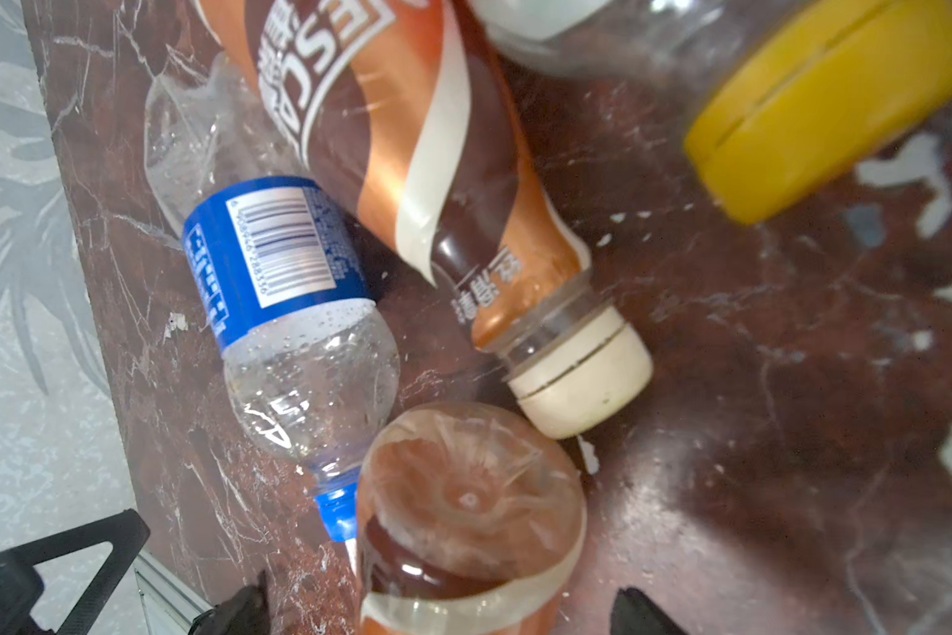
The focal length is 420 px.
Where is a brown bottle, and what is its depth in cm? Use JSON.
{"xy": [471, 502], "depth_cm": 9.7}
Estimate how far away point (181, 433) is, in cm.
34.3
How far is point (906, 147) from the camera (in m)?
0.078
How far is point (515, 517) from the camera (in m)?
0.096
